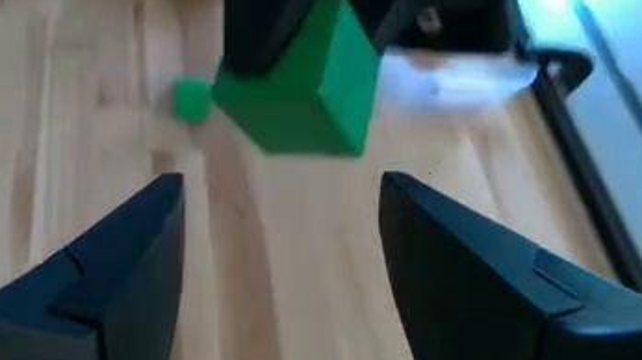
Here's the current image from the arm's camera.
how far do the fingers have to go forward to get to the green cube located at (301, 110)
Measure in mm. about 34 mm
